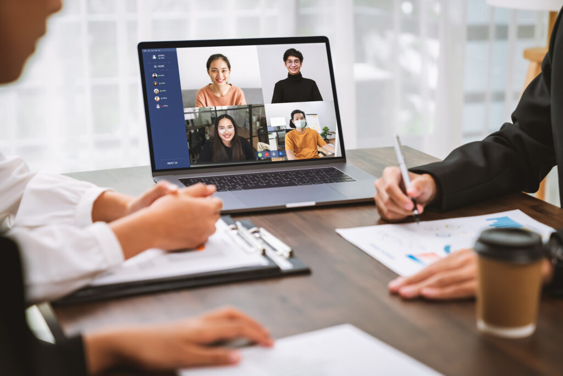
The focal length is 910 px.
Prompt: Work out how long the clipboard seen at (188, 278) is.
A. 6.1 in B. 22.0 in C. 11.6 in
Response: C

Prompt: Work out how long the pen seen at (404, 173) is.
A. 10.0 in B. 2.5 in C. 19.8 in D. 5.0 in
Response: D

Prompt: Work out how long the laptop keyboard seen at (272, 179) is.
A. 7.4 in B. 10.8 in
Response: B

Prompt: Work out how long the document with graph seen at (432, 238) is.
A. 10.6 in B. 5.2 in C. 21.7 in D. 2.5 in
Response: A

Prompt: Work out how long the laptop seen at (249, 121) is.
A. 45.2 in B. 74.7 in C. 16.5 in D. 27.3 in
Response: C

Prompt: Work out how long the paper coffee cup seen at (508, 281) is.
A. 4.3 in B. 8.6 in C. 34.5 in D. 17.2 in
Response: A

